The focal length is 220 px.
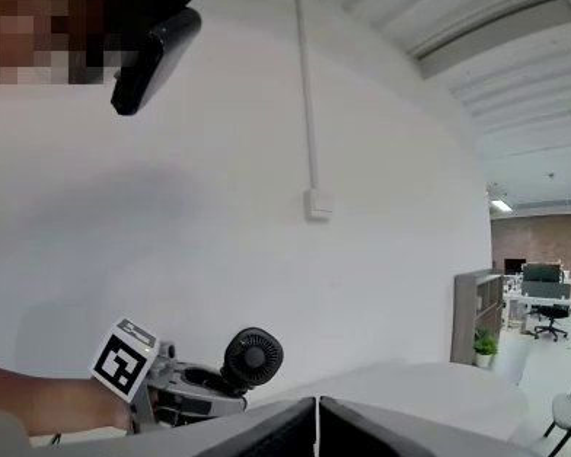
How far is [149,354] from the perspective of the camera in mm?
205

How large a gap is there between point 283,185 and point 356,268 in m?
0.392

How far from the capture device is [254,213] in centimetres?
65.0

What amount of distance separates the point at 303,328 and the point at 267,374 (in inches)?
17.32

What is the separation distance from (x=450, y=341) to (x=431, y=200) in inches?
36.52

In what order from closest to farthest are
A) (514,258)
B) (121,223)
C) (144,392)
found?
(144,392) < (121,223) < (514,258)

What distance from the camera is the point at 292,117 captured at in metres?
0.767

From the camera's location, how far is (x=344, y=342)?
2.296 ft

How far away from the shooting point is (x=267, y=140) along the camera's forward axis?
0.711 meters

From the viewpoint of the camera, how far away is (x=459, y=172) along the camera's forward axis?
1361mm

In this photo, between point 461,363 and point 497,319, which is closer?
point 461,363

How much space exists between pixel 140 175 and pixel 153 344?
46.2 cm

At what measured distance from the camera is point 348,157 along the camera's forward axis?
0.849 m

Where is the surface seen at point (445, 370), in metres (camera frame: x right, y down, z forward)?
(0.594, 0.503, 0.567)

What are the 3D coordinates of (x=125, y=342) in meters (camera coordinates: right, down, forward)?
(-0.187, 0.115, 0.204)

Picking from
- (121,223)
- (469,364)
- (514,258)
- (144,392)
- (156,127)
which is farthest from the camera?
(514,258)

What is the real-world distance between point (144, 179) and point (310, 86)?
2.202ft

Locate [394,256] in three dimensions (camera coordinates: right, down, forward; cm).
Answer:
(46.9, 10.8, 88.0)

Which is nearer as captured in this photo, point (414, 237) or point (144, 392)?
point (144, 392)

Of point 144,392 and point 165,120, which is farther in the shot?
point 165,120

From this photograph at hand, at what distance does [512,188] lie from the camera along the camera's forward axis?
3.119 m

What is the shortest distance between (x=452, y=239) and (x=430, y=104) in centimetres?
95.3

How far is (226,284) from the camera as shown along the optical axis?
0.579 m
